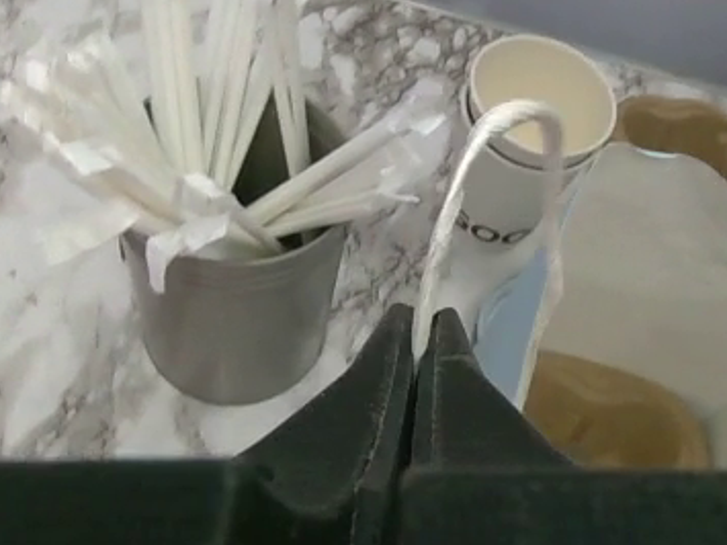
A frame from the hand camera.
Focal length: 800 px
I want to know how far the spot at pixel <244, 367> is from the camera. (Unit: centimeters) 42.9 cm
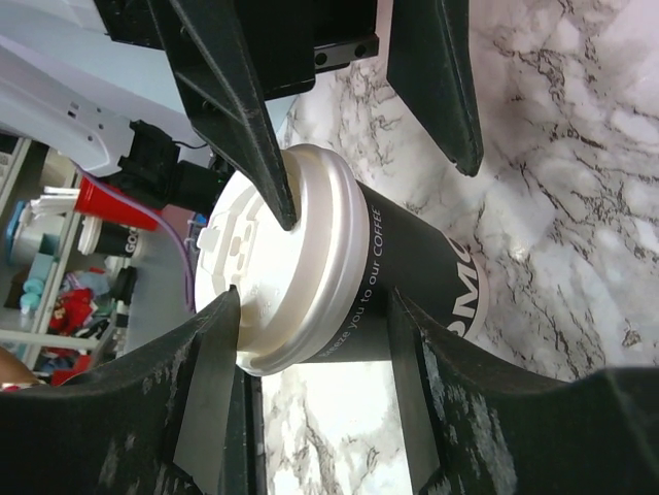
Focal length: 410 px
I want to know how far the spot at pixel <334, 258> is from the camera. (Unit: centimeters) 12.7 cm
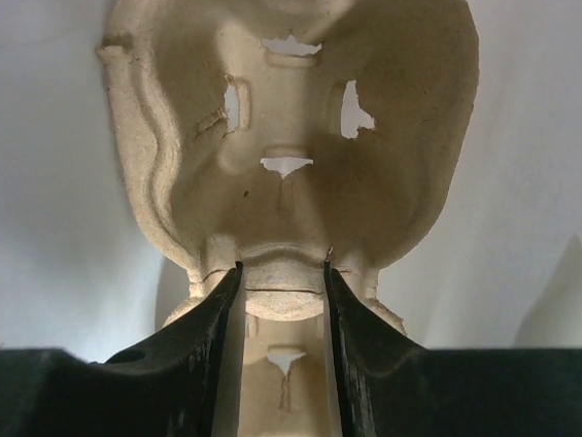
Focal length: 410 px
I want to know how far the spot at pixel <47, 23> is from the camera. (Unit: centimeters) 22.3 cm
